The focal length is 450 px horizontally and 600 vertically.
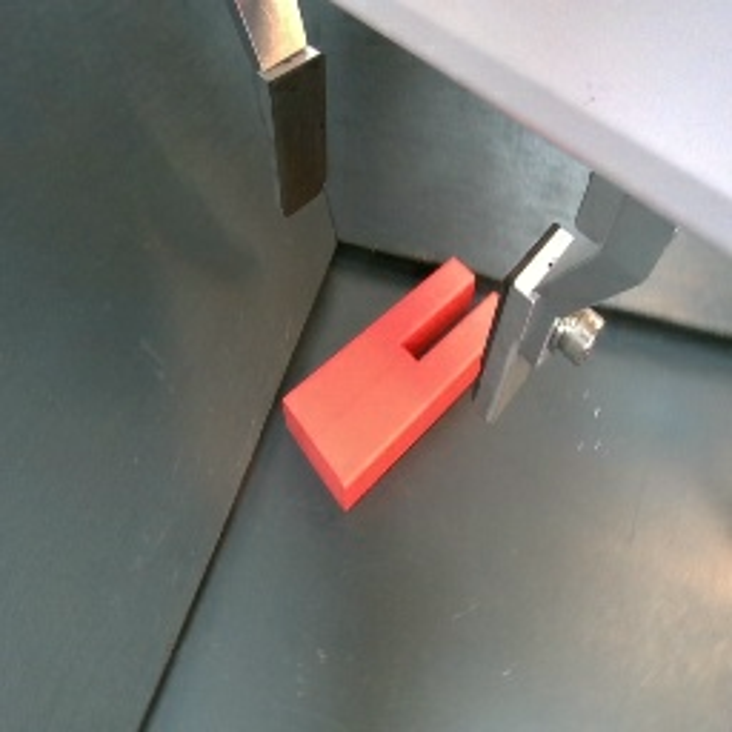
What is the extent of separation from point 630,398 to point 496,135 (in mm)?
110

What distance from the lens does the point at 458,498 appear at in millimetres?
171

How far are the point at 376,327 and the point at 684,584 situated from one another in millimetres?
133

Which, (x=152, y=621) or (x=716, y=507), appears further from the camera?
(x=716, y=507)

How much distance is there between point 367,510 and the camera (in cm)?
16.8

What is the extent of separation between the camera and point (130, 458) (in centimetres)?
13.8

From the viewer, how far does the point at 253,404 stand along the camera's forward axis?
17.5cm

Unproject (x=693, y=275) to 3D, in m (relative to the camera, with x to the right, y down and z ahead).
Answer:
(0.152, -0.032, 0.200)

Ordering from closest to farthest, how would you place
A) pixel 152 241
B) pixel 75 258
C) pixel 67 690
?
pixel 67 690 < pixel 75 258 < pixel 152 241

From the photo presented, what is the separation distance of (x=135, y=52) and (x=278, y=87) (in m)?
0.064

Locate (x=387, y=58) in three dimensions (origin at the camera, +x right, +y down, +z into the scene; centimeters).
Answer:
(1.5, -11.7, 22.4)

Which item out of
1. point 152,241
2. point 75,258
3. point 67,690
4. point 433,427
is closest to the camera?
point 67,690

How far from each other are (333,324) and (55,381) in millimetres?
118

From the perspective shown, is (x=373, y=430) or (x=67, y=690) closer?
(x=67, y=690)

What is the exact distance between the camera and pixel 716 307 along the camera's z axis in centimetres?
19.9

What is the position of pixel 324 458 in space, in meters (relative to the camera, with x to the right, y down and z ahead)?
(-0.012, 0.024, 0.162)

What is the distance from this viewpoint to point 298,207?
176 mm

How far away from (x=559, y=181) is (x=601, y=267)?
0.135m

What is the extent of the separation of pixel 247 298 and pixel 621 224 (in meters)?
0.137

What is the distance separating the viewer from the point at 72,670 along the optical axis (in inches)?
4.63

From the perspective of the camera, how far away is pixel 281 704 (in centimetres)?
13.6

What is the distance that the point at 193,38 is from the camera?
188mm

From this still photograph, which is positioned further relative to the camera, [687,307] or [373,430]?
[687,307]
